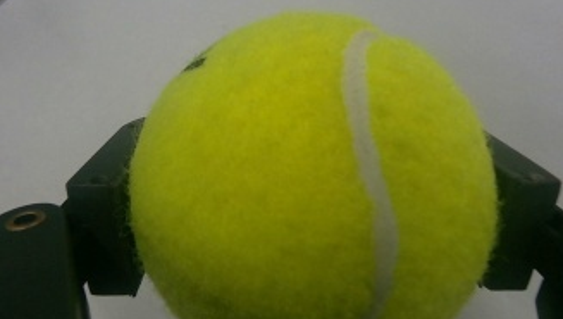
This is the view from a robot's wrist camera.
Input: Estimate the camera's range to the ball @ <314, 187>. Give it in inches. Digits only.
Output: 2.2
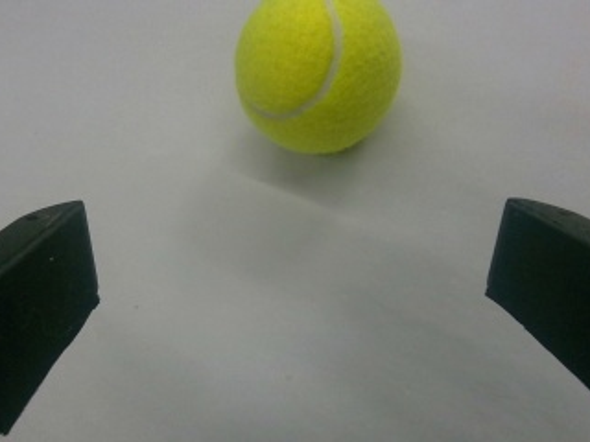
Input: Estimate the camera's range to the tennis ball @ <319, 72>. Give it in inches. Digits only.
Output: 5.3
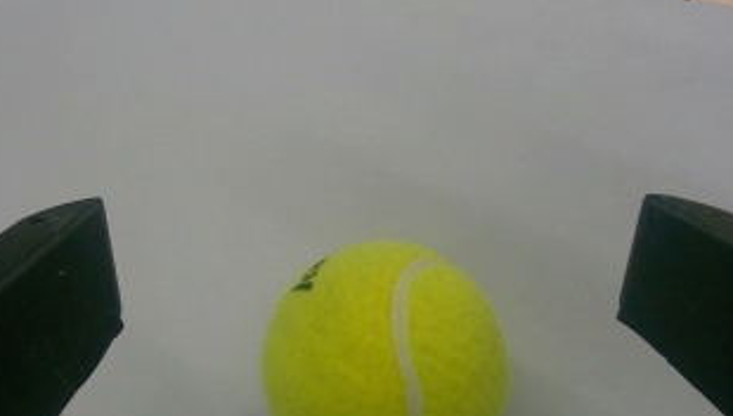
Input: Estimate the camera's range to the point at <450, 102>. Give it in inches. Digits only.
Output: 8.4
